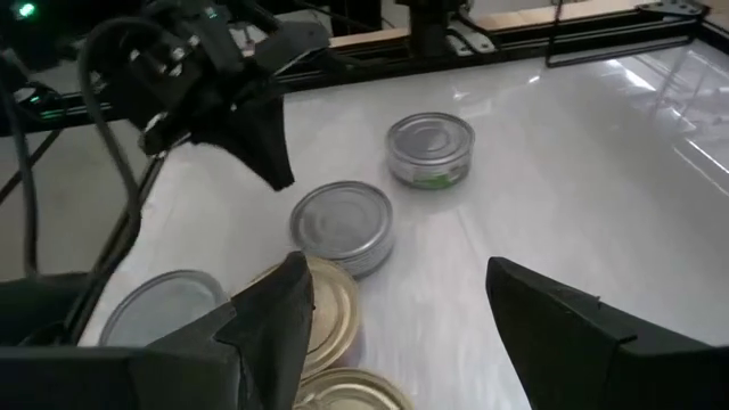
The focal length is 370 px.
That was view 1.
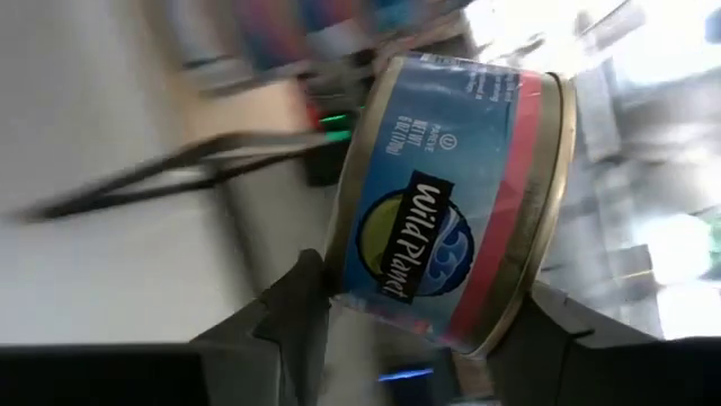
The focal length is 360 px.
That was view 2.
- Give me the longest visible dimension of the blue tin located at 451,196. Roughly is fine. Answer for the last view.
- 7 centimeters.
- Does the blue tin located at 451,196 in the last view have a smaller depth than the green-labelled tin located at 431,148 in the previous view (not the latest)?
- Yes.
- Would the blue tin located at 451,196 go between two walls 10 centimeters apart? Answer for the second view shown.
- Yes.
